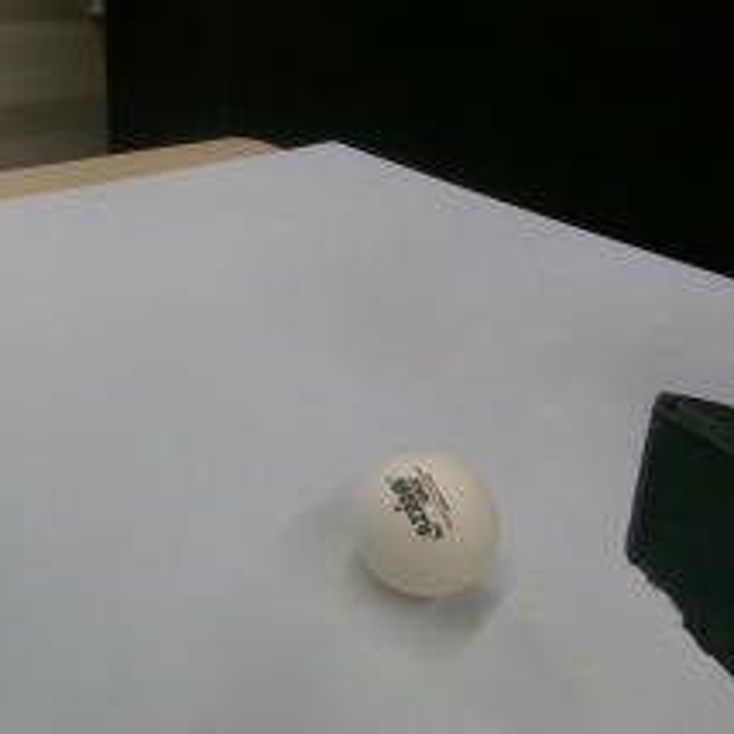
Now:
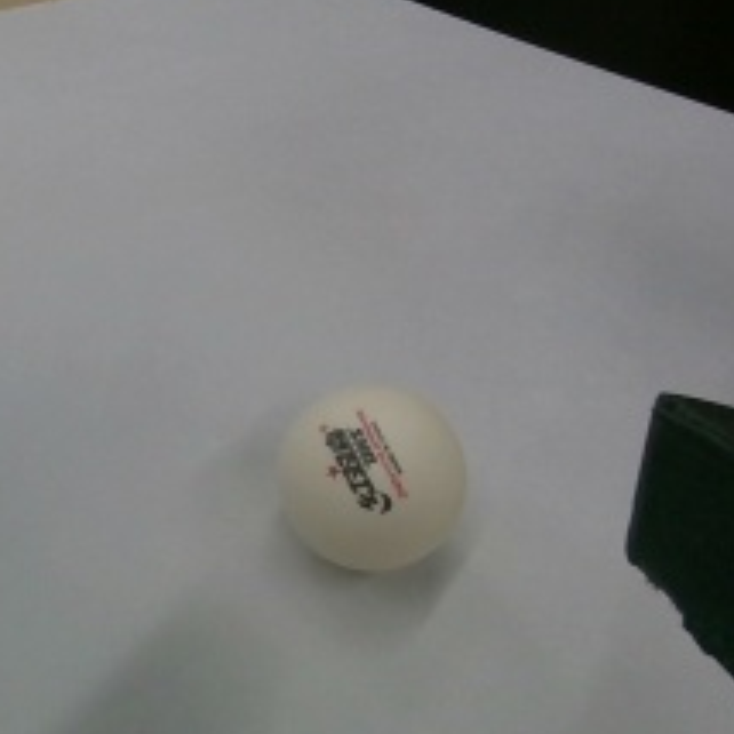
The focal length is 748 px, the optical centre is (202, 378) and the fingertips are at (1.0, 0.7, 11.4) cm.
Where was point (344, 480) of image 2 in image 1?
[406, 514]
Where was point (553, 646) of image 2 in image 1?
[580, 665]
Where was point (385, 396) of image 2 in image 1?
[436, 458]
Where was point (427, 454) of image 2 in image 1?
[468, 501]
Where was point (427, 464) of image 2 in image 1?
[468, 508]
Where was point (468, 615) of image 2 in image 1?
[506, 641]
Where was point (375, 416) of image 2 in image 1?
[428, 470]
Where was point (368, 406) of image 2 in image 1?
[423, 463]
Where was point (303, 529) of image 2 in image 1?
[372, 562]
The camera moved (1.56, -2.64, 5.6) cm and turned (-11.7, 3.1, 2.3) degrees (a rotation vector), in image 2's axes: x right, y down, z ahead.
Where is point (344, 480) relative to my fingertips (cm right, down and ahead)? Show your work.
Same point in image 1: (406, 514)
Lens distortion: small
Corrected for the turn = (406, 514) rotated by (11.7, -3.1, -2.3) degrees = (362, 352)
Disparity in y = 352 - 480 = -128 px
Pixels from centre = 352 - 378 = -26 px
Depth = (focal length × move down - pixels from centre × move ahead) / disparity = (748 × (-2.64) - (-26) × 5.6) / (-128) = (-1974.72 - (-145.6)) / (-128) = -1829.12 / (-128) = 14.3 cm
Right of the camera = (x - centre x) × depth / focal length = (344 - 202) × 14.3 / 748 = 2.7 cm
Down from the camera = (y - centre y) × depth / focal length = (480 - 378) × 14.3 / 748 = 2.0 cm
From the fingertips = (right, down, depth) - fingertips = (2.7, 2.0, 14.3) - (1.0, 0.7, 11.4) = (1.7, 1.3, 2.9) cm
Between the fingers? no
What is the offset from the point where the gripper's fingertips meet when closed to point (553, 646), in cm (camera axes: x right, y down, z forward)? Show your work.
Same point in image 1: (580, 665)
Lens distortion: small
Corrected for the turn = (580, 665) rotated by (11.7, -3.1, -2.3) degrees = (520, 482)
Disparity in y = 482 - 646 = -164 px
Pixels from centre = 482 - 378 = 104 px
Depth = (focal length × move down - pixels from centre × move ahead) / disparity = (748 × (-2.64) - 104 × 5.6) / (-164) = (-1974.72 - 582.4) / (-164) = -2557.12 / (-164) = 15.6 cm
Right of the camera = (x - centre x) × depth / focal length = (553 - 202) × 15.6 / 748 = 7.3 cm
Down from the camera = (y - centre y) × depth / focal length = (646 - 378) × 15.6 / 748 = 5.6 cm
From the fingertips = (right, down, depth) - fingertips = (7.3, 5.6, 15.6) - (1.0, 0.7, 11.4) = (6.3, 4.9, 4.2) cm
Between the fingers? no
